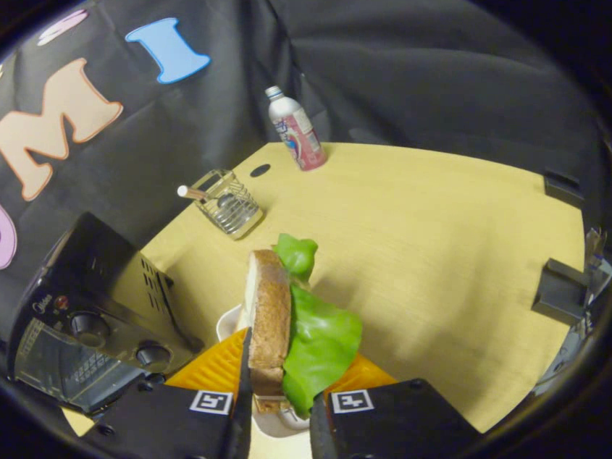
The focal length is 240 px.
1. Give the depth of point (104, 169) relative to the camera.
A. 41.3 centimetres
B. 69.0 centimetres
A.
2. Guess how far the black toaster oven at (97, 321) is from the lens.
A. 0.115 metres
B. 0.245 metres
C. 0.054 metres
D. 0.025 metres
A.
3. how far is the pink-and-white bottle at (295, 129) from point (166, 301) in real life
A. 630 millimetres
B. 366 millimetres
B.
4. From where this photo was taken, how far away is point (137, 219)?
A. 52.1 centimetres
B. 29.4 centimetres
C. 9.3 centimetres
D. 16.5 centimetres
A.
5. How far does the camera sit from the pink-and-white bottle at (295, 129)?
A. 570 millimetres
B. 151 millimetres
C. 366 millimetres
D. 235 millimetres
C.
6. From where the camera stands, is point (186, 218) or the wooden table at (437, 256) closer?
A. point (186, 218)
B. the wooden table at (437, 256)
B.
